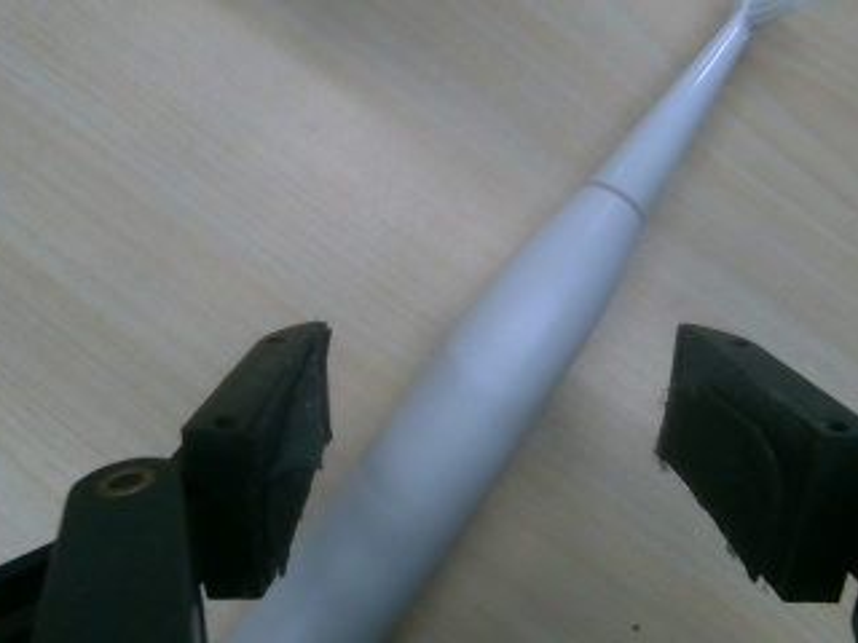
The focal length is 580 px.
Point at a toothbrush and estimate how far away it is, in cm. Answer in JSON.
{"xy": [376, 542], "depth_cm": 12.0}
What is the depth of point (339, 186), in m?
0.14
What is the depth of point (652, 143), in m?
0.15
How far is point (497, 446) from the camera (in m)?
0.13
